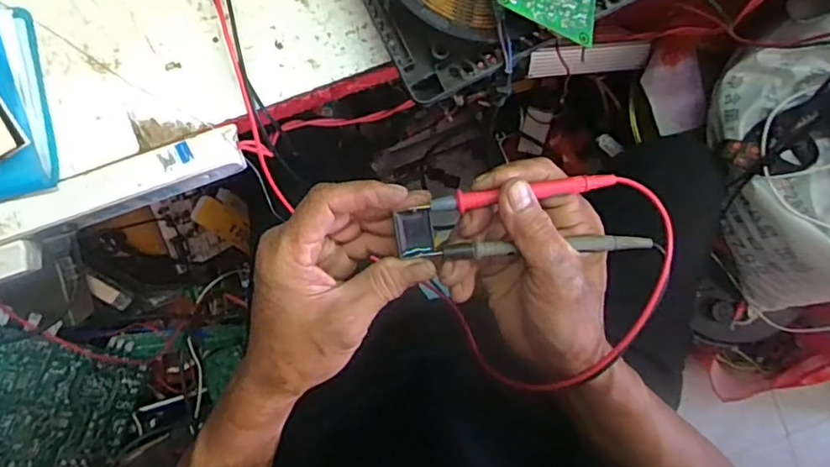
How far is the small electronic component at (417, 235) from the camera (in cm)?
35.5
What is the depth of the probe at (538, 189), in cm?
35.8
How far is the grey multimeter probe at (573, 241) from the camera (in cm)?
35.9
